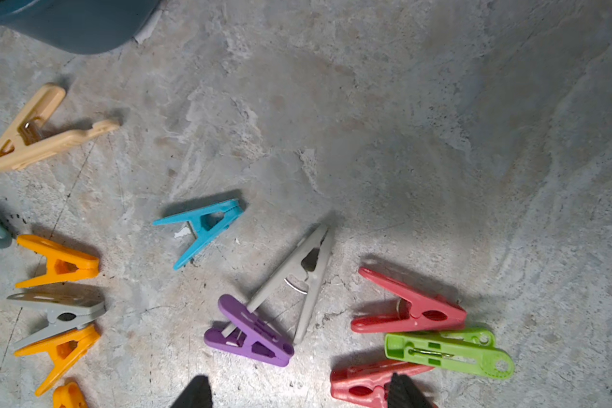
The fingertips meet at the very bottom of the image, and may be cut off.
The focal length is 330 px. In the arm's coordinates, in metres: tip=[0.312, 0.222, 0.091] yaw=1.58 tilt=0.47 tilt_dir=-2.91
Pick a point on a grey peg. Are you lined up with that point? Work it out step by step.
Grey peg: pixel (298, 272)
Where the gripper would land: (307, 313)
Offset right in the image ≈ -0.004 m
Offset up in the image ≈ 0.020 m
Image right, in the arm's axes = (cos(yaw), sin(yaw)) = (cos(1.58), sin(1.58)) = (-0.009, 1.000)
Image up, in the arm's axes = (-sin(yaw), cos(yaw)) = (-1.000, -0.009)
Move = offset right × image right + offset up × image up = -0.004 × (-0.009, 1.000) + 0.020 × (-1.000, -0.009) = (-0.020, -0.004) m
Target = tip + move = (0.312, 0.222) + (-0.020, -0.004) = (0.292, 0.218) m
Length of the move = √((-0.020)² + (-0.004)²) = 0.02040 m
Lined up (within 0.02 m)? 0.02040 ≥ 0.02, so no
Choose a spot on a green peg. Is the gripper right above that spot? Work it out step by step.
Green peg: pixel (449, 350)
Where the gripper would land: (307, 313)
Offset right in the image ≈ 0.068 m
Offset up in the image ≈ -0.013 m
Image right, in the arm's axes = (cos(yaw), sin(yaw)) = (cos(1.58), sin(1.58)) = (-0.009, 1.000)
Image up, in the arm's axes = (-sin(yaw), cos(yaw)) = (-1.000, -0.009)
Move = offset right × image right + offset up × image up = 0.068 × (-0.009, 1.000) + (-0.013) × (-1.000, -0.009) = (0.012, 0.068) m
Target = tip + move = (0.312, 0.222) + (0.012, 0.068) = (0.324, 0.290) m
Length of the move = √(0.012² + 0.068²) = 0.069 m
Lined up (within 0.02 m)? 0.069 ≥ 0.02, so no
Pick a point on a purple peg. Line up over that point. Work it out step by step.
Purple peg: pixel (251, 336)
Where the gripper would land: (307, 313)
Offset right in the image ≈ -0.029 m
Offset up in the image ≈ -0.012 m
Image right, in the arm's axes = (cos(yaw), sin(yaw)) = (cos(1.58), sin(1.58)) = (-0.009, 1.000)
Image up, in the arm's axes = (-sin(yaw), cos(yaw)) = (-1.000, -0.009)
Move = offset right × image right + offset up × image up = -0.029 × (-0.009, 1.000) + (-0.012) × (-1.000, -0.009) = (0.012, -0.029) m
Target = tip + move = (0.312, 0.222) + (0.012, -0.029) = (0.324, 0.193) m
Length of the move = √(0.012² + (-0.029)²) = 0.031 m
Lined up already (within 0.02 m)? 0.031 ≥ 0.02, so no
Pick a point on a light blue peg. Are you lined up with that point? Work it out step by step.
Light blue peg: pixel (203, 228)
Where the gripper would land: (307, 313)
Offset right in the image ≈ -0.057 m
Offset up in the image ≈ 0.040 m
Image right, in the arm's axes = (cos(yaw), sin(yaw)) = (cos(1.58), sin(1.58)) = (-0.009, 1.000)
Image up, in the arm's axes = (-sin(yaw), cos(yaw)) = (-1.000, -0.009)
Move = offset right × image right + offset up × image up = -0.057 × (-0.009, 1.000) + 0.040 × (-1.000, -0.009) = (-0.039, -0.057) m
Target = tip + move = (0.312, 0.222) + (-0.039, -0.057) = (0.273, 0.165) m
Length of the move = √((-0.039)² + (-0.057)²) = 0.069 m
Lined up (within 0.02 m)? 0.069 ≥ 0.02, so no
